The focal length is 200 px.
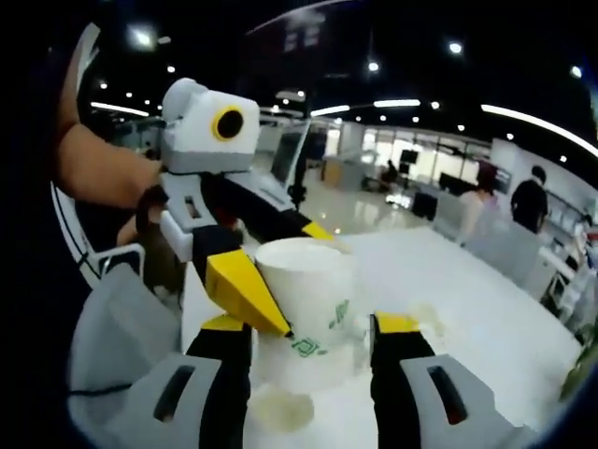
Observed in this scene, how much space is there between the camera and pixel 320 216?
340.5cm

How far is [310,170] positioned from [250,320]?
19.442ft

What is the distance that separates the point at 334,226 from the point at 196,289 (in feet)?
9.210

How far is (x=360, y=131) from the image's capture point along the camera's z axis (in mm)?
5174

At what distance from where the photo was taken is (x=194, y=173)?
0.132 m

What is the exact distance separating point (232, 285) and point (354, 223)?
335.1cm

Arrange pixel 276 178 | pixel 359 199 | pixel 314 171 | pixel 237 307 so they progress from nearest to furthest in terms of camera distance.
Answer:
1. pixel 237 307
2. pixel 276 178
3. pixel 359 199
4. pixel 314 171

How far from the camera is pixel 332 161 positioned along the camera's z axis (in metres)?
5.159

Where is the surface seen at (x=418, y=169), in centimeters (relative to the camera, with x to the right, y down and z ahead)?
(305.4, -161.5, 475.2)

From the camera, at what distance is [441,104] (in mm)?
2872

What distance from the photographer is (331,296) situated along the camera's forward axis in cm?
8.3

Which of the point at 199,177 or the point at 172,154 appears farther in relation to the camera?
the point at 199,177

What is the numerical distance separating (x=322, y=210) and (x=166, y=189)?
3647mm

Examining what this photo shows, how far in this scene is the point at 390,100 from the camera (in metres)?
3.540

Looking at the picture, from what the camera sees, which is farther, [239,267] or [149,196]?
[149,196]

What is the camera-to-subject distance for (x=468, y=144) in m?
3.652

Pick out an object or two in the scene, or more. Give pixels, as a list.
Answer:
- white chair [117, 318]
- table [495, 327]

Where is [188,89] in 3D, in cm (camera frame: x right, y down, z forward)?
(-9.1, -10.5, 10.2)
